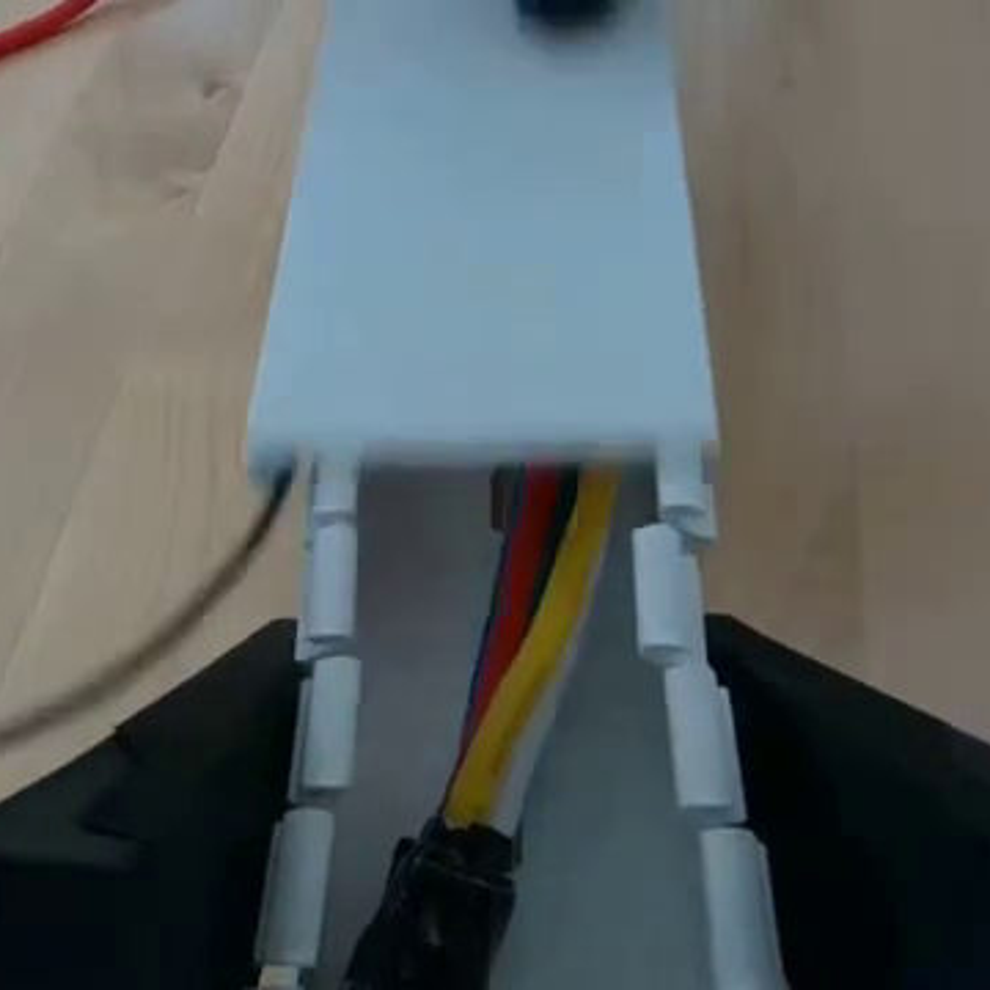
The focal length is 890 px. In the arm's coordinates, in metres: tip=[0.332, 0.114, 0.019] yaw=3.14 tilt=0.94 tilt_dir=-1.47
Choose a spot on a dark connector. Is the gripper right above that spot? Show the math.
Dark connector: pixel (438, 895)
Where the gripper would land: (512, 658)
Offset right in the picture ≈ -0.009 m
Offset up in the picture ≈ -0.028 m
Picture right, in the arm's axes = (cos(yaw), sin(yaw)) = (cos(3.14), sin(3.14)) = (-1.000, 0.002)
Picture up, in the arm's axes = (-sin(yaw), cos(yaw)) = (-0.002, -1.000)
Move = offset right × picture right + offset up × picture up = -0.009 × (-1.000, 0.002) + (-0.028) × (-0.002, -1.000) = (0.009, 0.028) m
New position = tip + move = (0.332, 0.114) + (0.009, 0.028) = (0.341, 0.142) m
Length of the move = √(0.009² + 0.028²) = 0.029 m
Lined up (within 0.02 m)? 0.029 ≥ 0.02, so no
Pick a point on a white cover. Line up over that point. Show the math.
White cover: pixel (479, 224)
Where the gripper would land: (512, 658)
Offset right in the picture ≈ 0.000 m
Offset up in the picture ≈ 0.044 m
Picture right, in the arm's axes = (cos(yaw), sin(yaw)) = (cos(3.14), sin(3.14)) = (-1.000, 0.002)
Picture up, in the arm's axes = (-sin(yaw), cos(yaw)) = (-0.002, -1.000)
Move = offset right × picture right + offset up × picture up = 0.000 × (-1.000, 0.002) + 0.044 × (-0.002, -1.000) = (0.000, -0.044) m
New position = tip + move = (0.332, 0.114) + (0.000, -0.044) = (0.332, 0.070) m
Length of the move = √(0.000² + (-0.044)²) = 0.044 m
Lined up already (within 0.02 m)? 0.044 ≥ 0.02, so no
